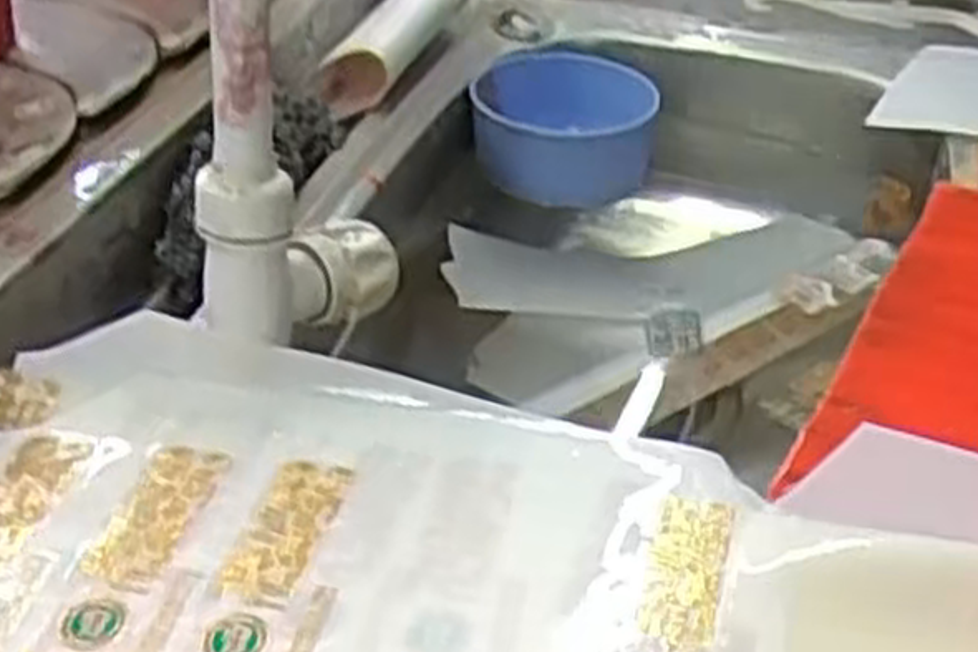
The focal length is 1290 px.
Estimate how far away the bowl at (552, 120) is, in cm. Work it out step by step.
Opposite edges: (471, 114), (659, 114)
Real size ~ 11.4 cm
Size in pixels = 659 - 471 = 188 px
Distance from the camera = focal length * real size / size in pixels = 1290 * 11.4 / 188 = 78.2 cm
